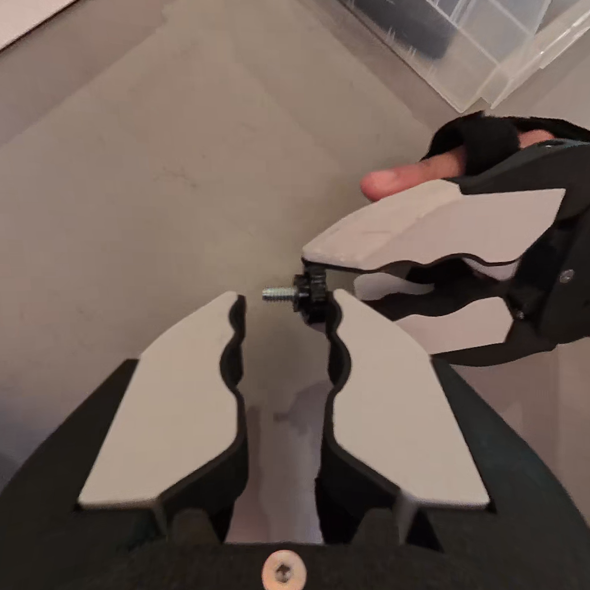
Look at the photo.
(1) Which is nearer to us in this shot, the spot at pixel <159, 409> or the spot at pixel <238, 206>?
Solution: spot at pixel <159, 409>
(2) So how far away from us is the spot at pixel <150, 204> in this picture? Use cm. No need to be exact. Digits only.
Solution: 26
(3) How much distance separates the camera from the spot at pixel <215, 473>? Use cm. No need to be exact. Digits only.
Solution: 6
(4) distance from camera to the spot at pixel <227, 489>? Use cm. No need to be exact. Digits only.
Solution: 7
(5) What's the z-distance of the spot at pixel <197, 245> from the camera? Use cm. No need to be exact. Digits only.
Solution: 26
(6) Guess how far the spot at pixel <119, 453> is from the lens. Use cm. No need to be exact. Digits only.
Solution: 7
